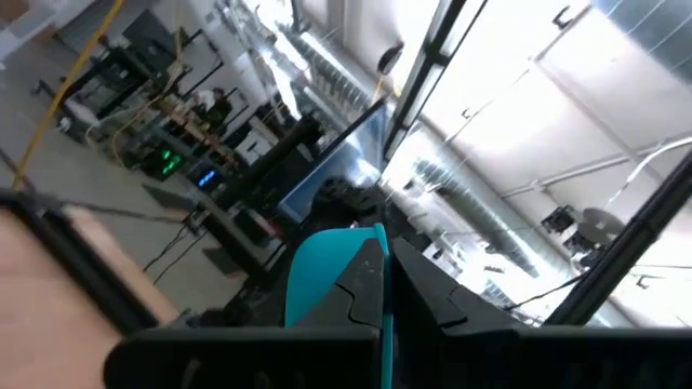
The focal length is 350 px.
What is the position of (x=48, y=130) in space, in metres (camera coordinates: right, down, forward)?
(-2.698, -0.607, 3.107)

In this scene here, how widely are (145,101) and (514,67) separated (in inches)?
160.80

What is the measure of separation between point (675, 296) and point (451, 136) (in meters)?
2.556

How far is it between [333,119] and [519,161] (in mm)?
2577

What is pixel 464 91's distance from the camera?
3.389 m

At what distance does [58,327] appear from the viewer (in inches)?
16.70

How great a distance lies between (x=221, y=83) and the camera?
194.03 inches

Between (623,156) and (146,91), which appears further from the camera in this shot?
(146,91)

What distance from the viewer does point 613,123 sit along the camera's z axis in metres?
2.426

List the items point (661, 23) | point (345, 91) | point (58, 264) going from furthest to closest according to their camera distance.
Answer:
point (345, 91)
point (661, 23)
point (58, 264)

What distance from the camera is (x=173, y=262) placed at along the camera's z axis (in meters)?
2.952

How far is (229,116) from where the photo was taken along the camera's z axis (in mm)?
4903

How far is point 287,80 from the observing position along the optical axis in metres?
5.127

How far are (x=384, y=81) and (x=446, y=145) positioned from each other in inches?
42.32

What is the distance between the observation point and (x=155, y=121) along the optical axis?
4389 mm

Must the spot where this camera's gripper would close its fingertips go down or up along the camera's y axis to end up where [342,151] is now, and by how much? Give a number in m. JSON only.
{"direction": "up", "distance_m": 0.148}

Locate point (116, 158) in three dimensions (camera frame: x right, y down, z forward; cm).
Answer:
(-267.0, -45.4, 398.6)

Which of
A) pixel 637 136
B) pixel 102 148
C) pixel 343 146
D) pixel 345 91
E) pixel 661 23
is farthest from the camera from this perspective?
pixel 345 91

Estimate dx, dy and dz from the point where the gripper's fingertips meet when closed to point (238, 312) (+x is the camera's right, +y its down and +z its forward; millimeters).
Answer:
(-173, 151, 406)

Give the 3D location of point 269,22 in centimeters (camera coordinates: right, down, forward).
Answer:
(-109.6, -244.0, 483.3)

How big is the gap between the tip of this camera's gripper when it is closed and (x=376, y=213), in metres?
0.428

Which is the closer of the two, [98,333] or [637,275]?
[98,333]

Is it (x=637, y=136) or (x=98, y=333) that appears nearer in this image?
(x=98, y=333)

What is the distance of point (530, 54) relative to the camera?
2.500 metres

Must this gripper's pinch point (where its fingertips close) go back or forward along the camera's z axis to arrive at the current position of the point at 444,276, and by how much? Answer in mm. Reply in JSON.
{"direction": "back", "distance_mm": 31}

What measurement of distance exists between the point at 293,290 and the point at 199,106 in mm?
5235

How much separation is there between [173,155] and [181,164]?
15.8cm
